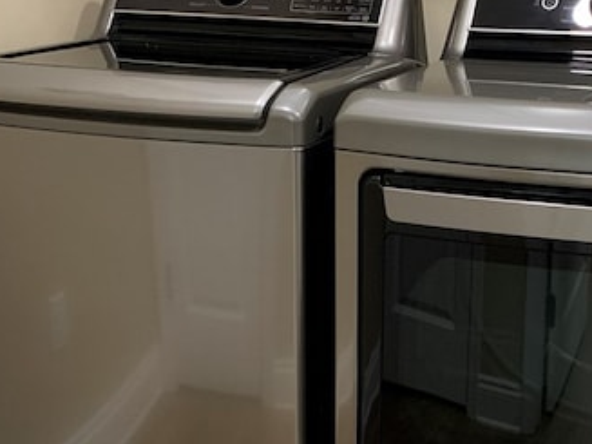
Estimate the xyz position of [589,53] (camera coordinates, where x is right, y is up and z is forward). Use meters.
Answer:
(0.44, 0.25, 1.83)

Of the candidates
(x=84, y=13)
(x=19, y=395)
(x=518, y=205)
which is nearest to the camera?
(x=518, y=205)

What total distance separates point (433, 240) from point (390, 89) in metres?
0.20

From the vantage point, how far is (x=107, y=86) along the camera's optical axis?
161cm

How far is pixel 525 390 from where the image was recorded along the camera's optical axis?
1.51 m

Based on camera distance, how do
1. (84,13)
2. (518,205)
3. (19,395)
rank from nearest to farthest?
(518,205) < (19,395) < (84,13)

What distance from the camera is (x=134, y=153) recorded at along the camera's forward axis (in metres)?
1.61

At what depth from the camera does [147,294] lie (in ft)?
5.43

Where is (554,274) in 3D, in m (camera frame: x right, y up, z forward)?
(0.31, -0.06, 1.44)

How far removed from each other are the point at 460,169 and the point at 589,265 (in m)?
0.19

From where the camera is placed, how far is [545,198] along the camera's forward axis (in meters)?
1.40

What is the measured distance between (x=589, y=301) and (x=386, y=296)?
0.86 ft

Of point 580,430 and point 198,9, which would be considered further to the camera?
point 198,9

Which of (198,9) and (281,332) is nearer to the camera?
(281,332)

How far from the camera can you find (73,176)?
1662 mm

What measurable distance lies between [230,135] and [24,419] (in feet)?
1.87

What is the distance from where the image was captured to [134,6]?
6.87 feet

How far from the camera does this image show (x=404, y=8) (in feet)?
6.34

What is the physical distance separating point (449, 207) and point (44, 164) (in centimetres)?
57

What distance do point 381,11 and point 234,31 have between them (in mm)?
247

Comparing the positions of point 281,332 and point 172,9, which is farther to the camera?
point 172,9

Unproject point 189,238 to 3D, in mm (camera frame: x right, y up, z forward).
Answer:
(-140, -22, 1611)

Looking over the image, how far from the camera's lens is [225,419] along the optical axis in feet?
5.44
